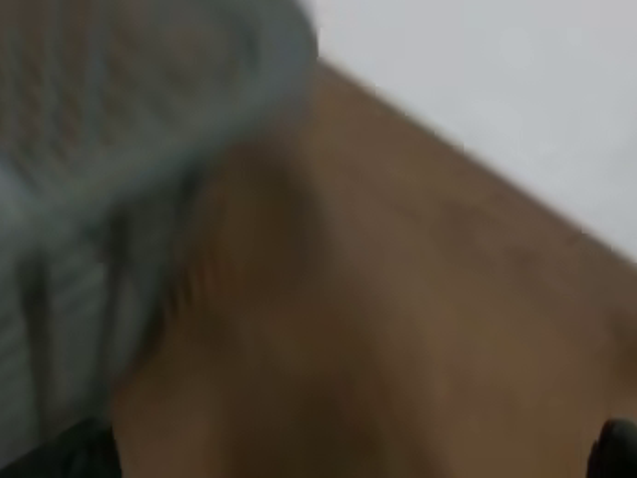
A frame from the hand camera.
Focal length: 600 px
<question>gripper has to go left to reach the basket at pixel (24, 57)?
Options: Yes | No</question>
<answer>Yes</answer>
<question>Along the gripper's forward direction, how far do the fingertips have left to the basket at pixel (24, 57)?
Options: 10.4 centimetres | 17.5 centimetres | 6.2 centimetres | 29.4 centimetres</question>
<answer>29.4 centimetres</answer>
